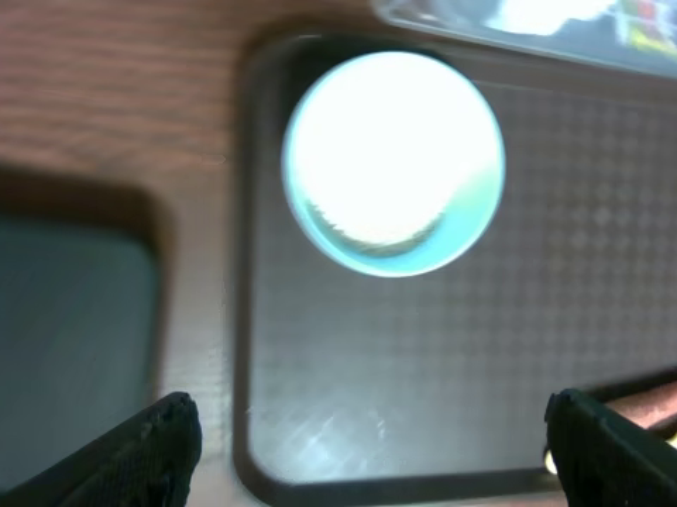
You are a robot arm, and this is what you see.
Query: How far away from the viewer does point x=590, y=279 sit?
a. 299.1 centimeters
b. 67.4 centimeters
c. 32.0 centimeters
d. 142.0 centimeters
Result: c
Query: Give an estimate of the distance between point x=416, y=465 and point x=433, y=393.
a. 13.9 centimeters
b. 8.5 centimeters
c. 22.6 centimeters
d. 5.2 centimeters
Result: d
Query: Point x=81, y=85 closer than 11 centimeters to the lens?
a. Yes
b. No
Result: b
